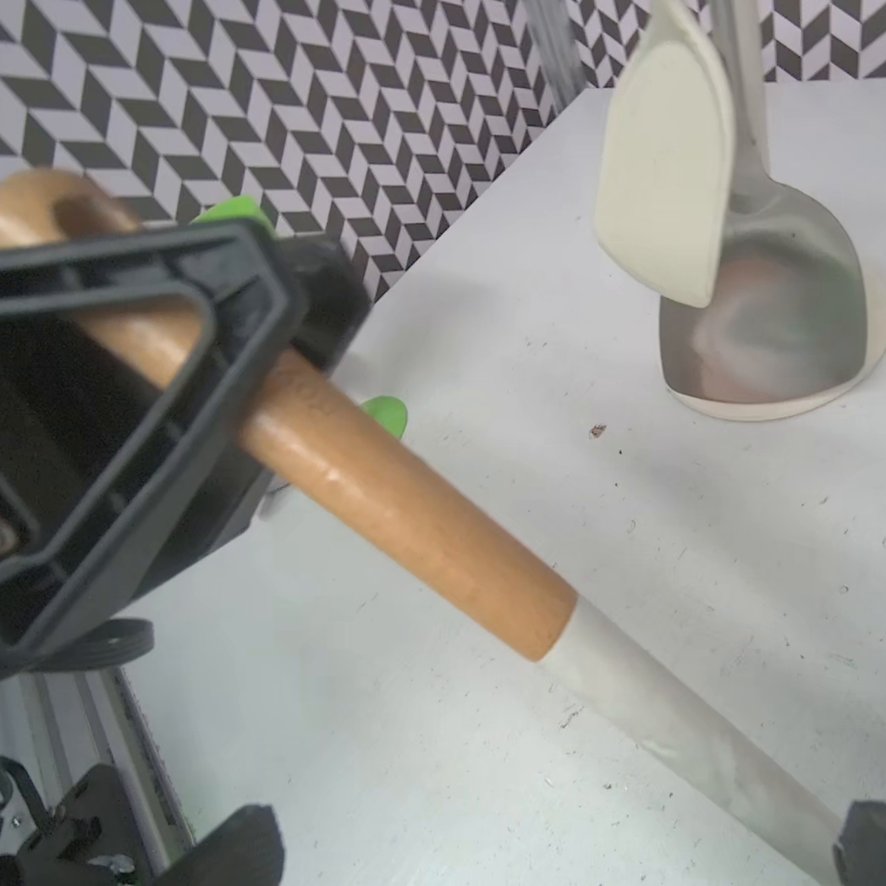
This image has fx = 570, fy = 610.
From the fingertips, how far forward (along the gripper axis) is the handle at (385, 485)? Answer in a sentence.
In the pointing direction, the distance still to close between the jaws and the handle at (385, 485) is 1.0in.

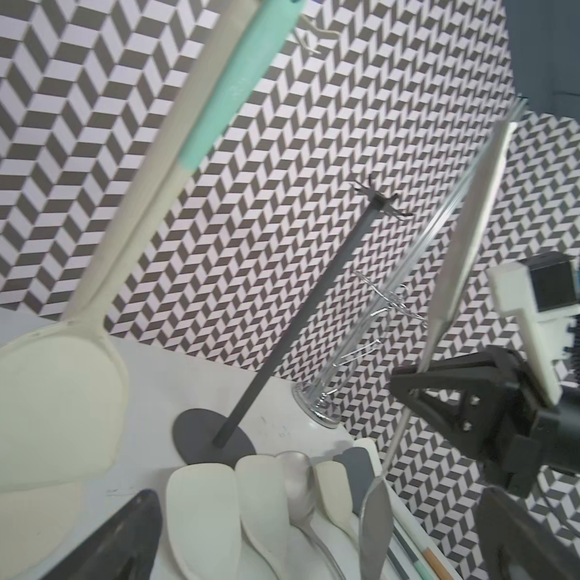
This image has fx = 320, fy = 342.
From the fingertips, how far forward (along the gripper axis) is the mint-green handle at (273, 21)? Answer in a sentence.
In the pointing direction, the distance still to close between the jaws and the mint-green handle at (273, 21) is 6.3in.

